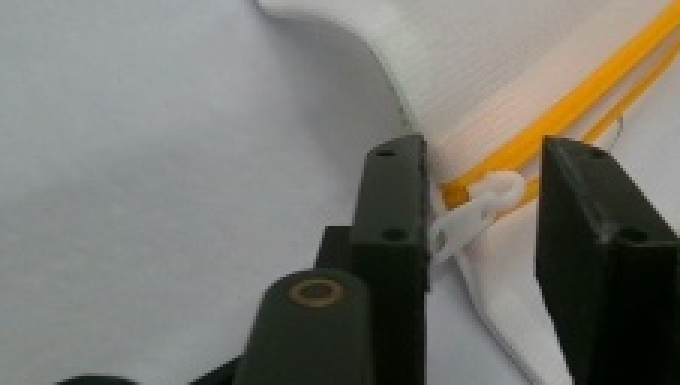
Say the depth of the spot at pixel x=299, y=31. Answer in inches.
The depth is 5.5 in.

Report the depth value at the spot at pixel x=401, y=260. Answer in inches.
I'd estimate 3.1 in.

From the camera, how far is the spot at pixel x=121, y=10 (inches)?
5.3 in.

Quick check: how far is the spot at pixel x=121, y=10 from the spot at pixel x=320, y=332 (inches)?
Around 3.7 in.

